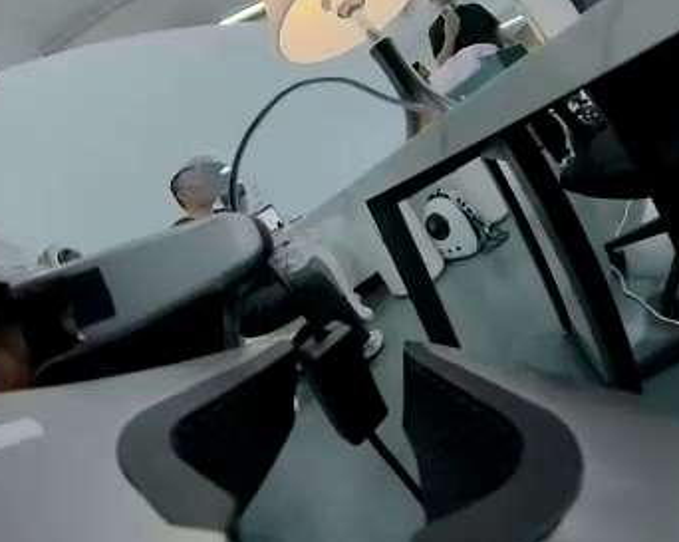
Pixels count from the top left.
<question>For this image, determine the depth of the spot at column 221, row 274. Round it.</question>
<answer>about 0.1 metres</answer>
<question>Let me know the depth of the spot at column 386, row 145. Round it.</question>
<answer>about 2.1 metres</answer>
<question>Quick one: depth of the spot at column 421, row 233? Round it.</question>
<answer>about 1.7 metres</answer>
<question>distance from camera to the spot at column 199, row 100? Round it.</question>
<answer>about 1.9 metres</answer>
